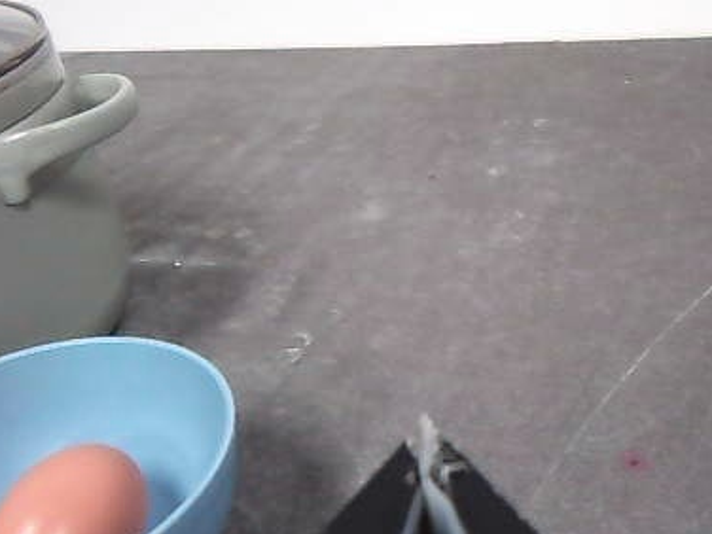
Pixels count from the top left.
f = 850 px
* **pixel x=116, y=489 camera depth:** 27 centimeters
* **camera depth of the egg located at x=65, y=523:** 26 centimeters
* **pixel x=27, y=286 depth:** 33 centimeters
